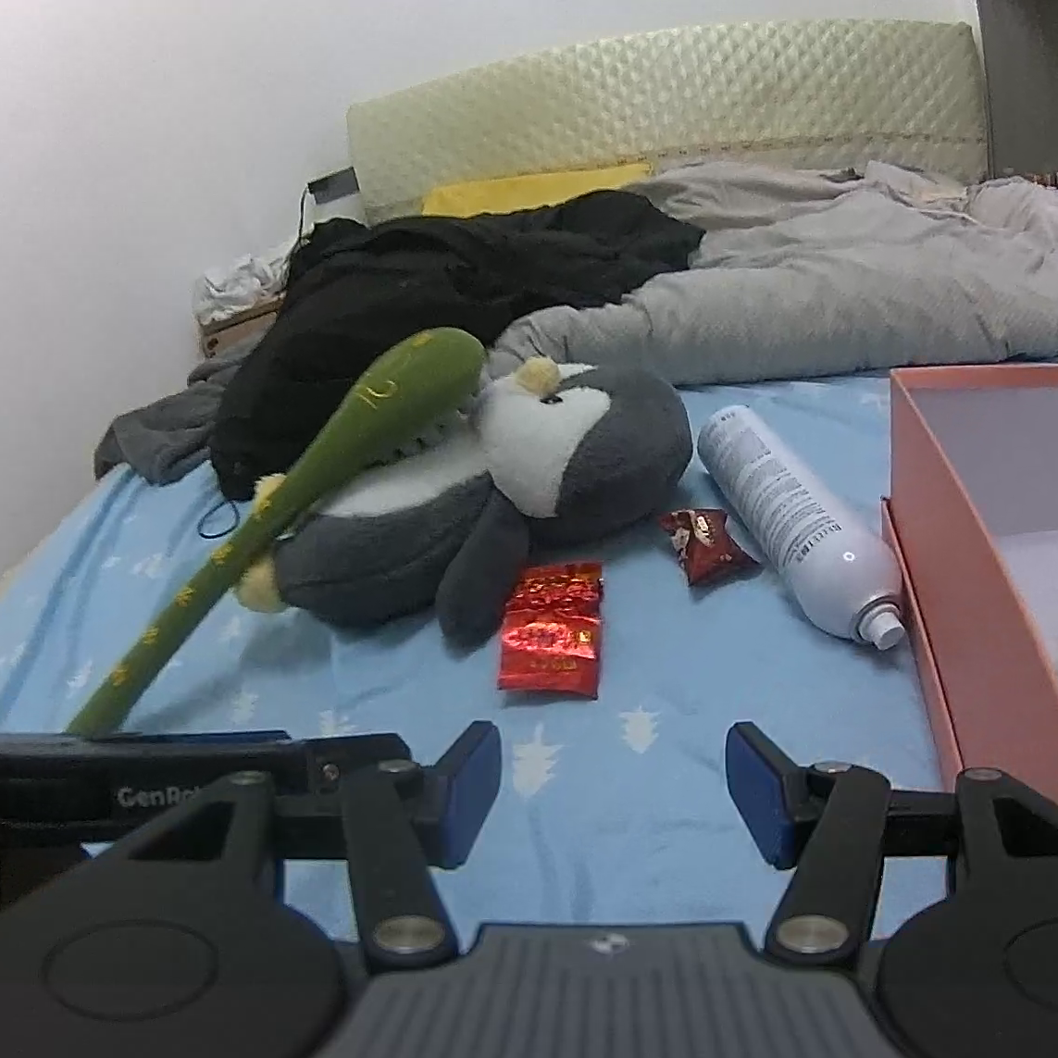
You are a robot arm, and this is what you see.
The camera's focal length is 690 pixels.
Question: Find a packet. Give the pixel, then the depth in millimetres. Don't guess: give not visible if it isn't shown.
Answer: (552,626), 397 mm

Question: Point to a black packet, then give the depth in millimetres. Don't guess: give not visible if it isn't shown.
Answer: not visible

